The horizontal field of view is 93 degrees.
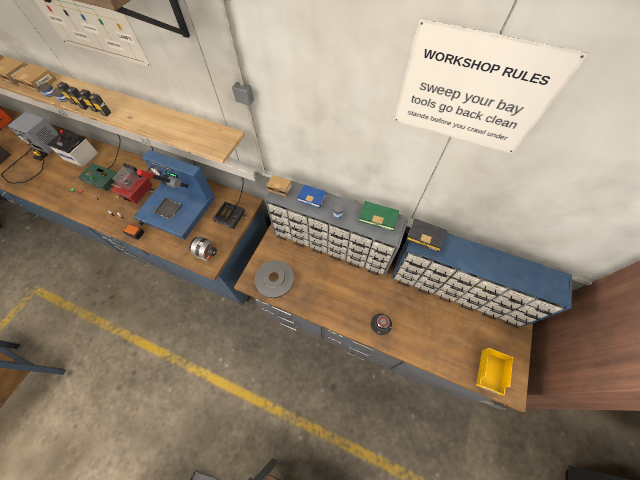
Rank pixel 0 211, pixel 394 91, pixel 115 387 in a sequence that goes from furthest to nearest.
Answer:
pixel 0 211 > pixel 115 387 > pixel 394 91

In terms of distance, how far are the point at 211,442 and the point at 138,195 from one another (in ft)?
6.392

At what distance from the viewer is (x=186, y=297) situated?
2.858m

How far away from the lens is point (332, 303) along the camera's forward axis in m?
1.904

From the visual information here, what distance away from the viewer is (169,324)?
2738 mm

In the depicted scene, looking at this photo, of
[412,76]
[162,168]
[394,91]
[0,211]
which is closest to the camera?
[412,76]

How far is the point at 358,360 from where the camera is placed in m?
2.585

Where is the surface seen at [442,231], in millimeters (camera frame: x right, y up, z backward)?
(655, 45, -1619)

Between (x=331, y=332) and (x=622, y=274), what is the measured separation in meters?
1.627

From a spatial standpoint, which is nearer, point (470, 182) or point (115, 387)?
point (470, 182)

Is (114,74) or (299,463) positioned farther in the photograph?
(299,463)

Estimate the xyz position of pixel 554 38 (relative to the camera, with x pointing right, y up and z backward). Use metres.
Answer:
(0.681, 0.585, -0.879)

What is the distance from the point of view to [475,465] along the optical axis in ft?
7.331

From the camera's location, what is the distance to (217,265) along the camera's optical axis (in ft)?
6.667

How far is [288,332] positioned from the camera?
2699 mm

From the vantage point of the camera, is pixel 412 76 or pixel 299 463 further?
pixel 299 463

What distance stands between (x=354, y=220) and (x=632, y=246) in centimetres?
127.2

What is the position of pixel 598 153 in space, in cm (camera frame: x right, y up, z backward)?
(100.7, 31.3, -109.4)

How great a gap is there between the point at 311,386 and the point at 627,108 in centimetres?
246.2

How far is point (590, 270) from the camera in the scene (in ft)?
5.238

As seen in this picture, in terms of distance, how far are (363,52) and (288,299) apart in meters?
1.382

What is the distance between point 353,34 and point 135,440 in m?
3.007

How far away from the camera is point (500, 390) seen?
5.453 ft
